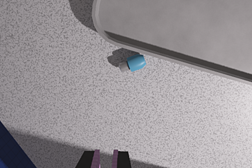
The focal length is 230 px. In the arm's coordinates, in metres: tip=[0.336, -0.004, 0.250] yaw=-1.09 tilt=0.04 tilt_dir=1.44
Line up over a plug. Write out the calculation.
Plug: at (132, 63)
Spot straight below the gripper: (125, 67)
Offset right in the image ≈ 0.010 m
Offset up in the image ≈ 0.006 m
Image right, in the arm's axes = (cos(yaw), sin(yaw)) = (cos(-1.09), sin(-1.09)) = (0.462, -0.887)
Image up, in the arm's axes = (-sin(yaw), cos(yaw)) = (0.887, 0.462)
Move = offset right × image right + offset up × image up = 0.010 × (0.462, -0.887) + 0.006 × (0.887, 0.462) = (0.010, -0.006) m
Goal = tip + move = (0.336, -0.004) + (0.010, -0.006) = (0.346, -0.010) m
Distance to move = √(0.010² + (-0.006)²) = 0.012 m
Already lined up (within 0.02 m)? 0.012 < 0.02, so yes
